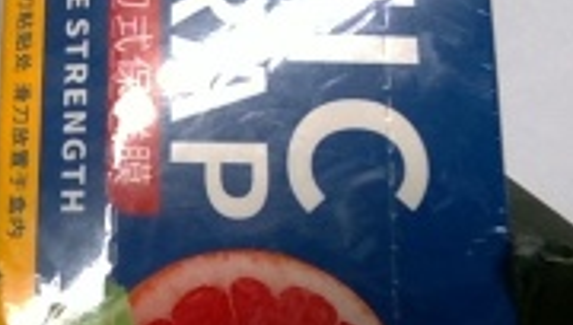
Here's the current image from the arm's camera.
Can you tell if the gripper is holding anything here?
I can't tell, because no gripper fingers are clearly visible, only a dark shape at the right edge beside the package.
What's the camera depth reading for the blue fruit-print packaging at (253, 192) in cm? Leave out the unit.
7.6
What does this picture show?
It shows a close view of a glossy blue package, apparently some kind of wrap, with yellow and red bands and a sliced grapefruit-like fruit printed on it.
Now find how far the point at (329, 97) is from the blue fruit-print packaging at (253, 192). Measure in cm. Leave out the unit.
1.4
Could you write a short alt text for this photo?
Close-up of a shiny blue package turned sideways, with large white letters, Chinese text and a picture of a cut red citrus fruit.
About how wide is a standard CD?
A standard CD is about 12 centimetres across.
